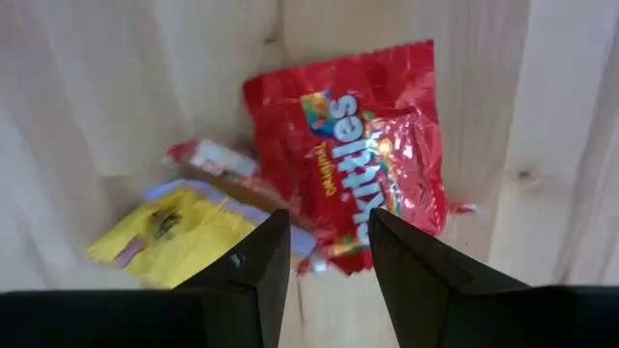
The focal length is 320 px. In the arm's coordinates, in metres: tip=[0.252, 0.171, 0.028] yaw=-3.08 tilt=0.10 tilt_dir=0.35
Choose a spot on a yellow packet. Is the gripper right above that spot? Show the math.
Yellow packet: at (184, 226)
Spot straight below the gripper: (338, 217)
Gap right in the image ≈ -0.063 m
Gap up in the image ≈ -0.011 m
Image right, in the arm's axes = (cos(yaw), sin(yaw)) = (cos(-3.08), sin(-3.08)) = (-0.998, -0.062)
Image up, in the arm's axes = (-sin(yaw), cos(yaw)) = (0.062, -0.998)
Move = gap right × image right + gap up × image up = -0.063 × (-0.998, -0.062) + (-0.011) × (0.062, -0.998) = (0.062, 0.015) m
Target = tip + move = (0.252, 0.171) + (0.062, 0.015) = (0.314, 0.186) m
Distance to move = √(0.062² + 0.015²) = 0.064 m
Lined up (within 0.02 m)? 0.064 ≥ 0.02, so no
